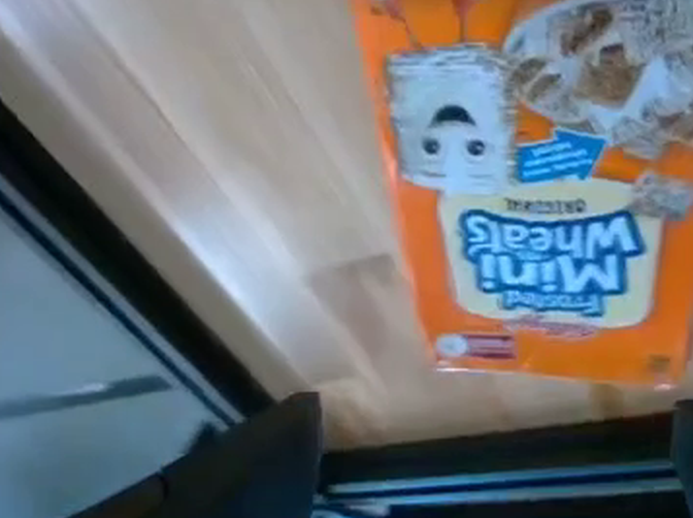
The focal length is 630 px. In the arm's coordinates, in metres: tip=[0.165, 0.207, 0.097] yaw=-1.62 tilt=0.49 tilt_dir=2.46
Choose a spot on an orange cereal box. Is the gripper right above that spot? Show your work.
Orange cereal box: at (556, 63)
Spot straight below the gripper: (559, 227)
Gap right in the image ≈ -0.004 m
Gap up in the image ≈ 0.041 m
Image right, in the arm's axes = (cos(yaw), sin(yaw)) = (cos(-1.62), sin(-1.62)) = (-0.049, -0.999)
Image up, in the arm's axes = (-sin(yaw), cos(yaw)) = (0.999, -0.049)
Move = gap right · image right + gap up · image up = -0.004 · (-0.049, -0.999) + 0.041 · (0.999, -0.049) = (0.041, 0.002) m
Goal = tip + move = (0.165, 0.207) + (0.041, 0.002) = (0.206, 0.209) m
Length of the move = √(0.041² + 0.002²) = 0.041 m
Lined up (within 0.02 m)? 0.041 ≥ 0.02, so no
